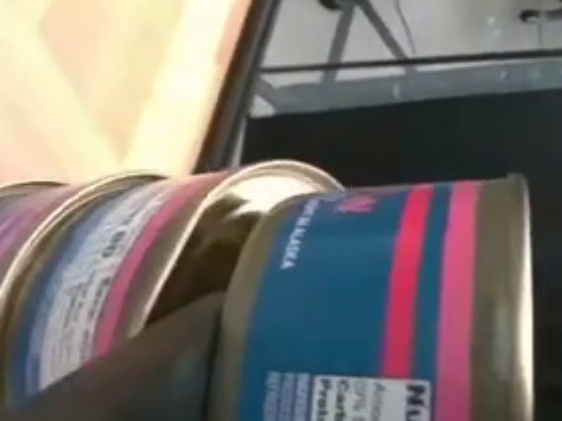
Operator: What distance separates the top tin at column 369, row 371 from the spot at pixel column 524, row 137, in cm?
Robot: approximately 130.8 cm
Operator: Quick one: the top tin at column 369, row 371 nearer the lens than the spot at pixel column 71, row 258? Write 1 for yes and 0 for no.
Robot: 1
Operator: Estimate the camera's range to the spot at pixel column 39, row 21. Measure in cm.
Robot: approximately 44.3 cm
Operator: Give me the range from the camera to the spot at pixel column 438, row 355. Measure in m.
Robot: approximately 0.078 m
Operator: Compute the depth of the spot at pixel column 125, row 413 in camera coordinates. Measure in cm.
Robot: approximately 7.0 cm
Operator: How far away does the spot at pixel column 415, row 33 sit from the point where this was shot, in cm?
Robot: approximately 274.2 cm
